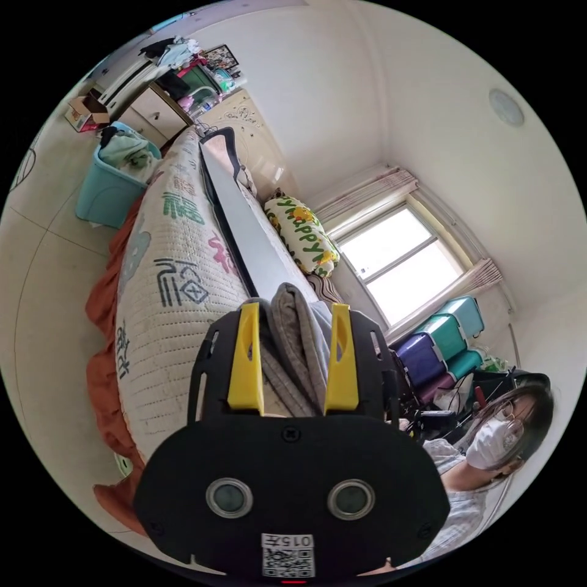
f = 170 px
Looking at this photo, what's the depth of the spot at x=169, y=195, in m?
It's 0.244 m away.

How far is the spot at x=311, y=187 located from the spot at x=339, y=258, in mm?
My estimate is 1214 mm.

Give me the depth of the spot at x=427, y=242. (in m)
Around 1.972 m.

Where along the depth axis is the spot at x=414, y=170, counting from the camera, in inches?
The depth is 70.7 in.

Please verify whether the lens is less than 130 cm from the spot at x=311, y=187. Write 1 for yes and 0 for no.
0

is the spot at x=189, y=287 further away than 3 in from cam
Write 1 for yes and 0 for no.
1

